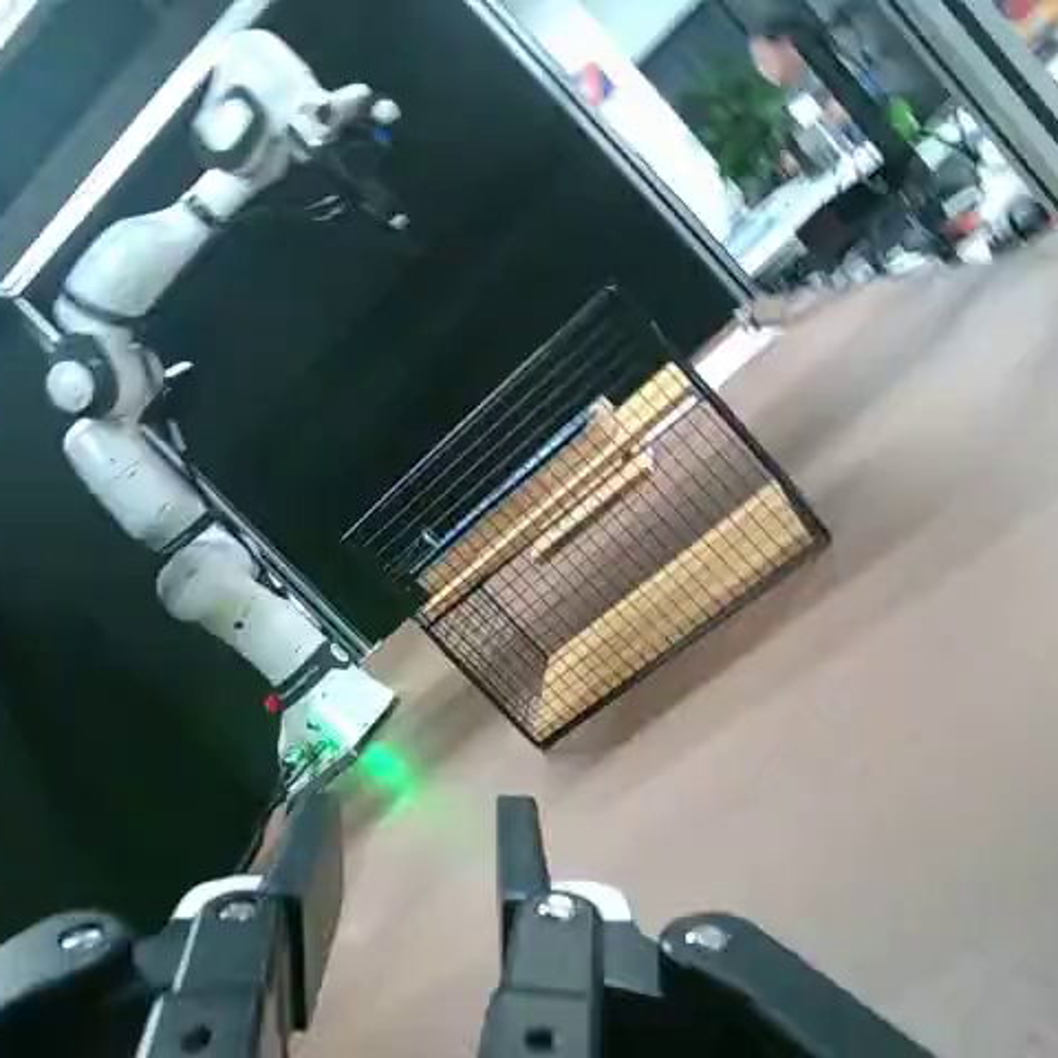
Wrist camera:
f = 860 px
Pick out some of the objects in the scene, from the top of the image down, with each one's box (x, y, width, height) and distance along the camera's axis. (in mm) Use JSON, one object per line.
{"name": "wooden block", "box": [423, 364, 269, 255], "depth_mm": 685}
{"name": "wooden block", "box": [533, 485, 278, 253], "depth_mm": 722}

